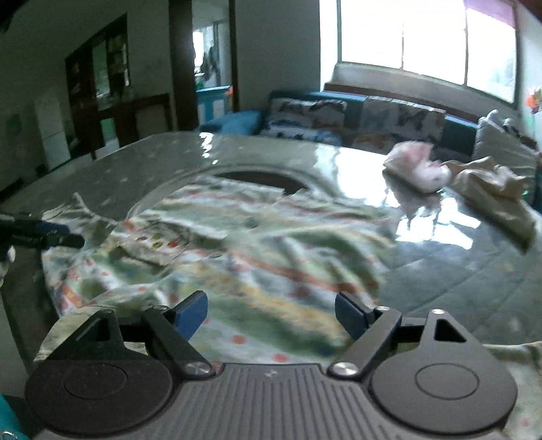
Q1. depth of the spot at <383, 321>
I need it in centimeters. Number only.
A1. 8.3

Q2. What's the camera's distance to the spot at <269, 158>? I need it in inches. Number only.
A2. 20.2

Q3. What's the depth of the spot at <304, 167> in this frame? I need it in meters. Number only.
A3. 0.473

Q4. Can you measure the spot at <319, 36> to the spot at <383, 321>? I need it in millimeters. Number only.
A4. 2208

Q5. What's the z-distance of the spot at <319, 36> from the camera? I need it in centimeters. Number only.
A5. 152.8

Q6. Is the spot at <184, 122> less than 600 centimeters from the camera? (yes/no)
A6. yes

